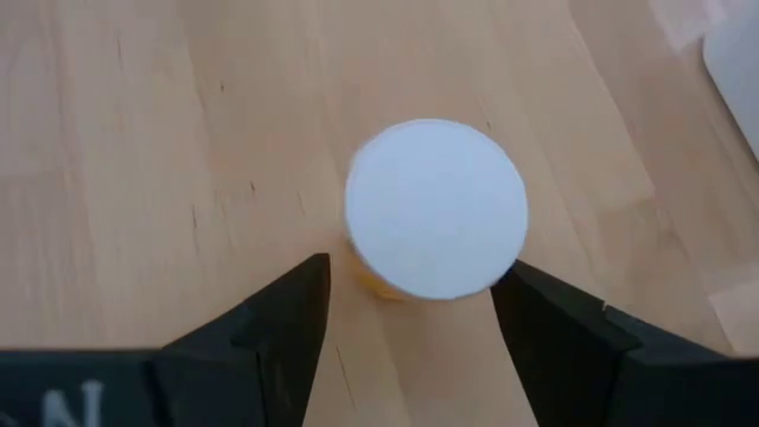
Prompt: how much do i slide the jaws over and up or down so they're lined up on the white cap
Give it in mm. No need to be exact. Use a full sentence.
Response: Aiming the tool tip at the white cap without moving forward requires 3 millimeters right and 27 millimeters up.

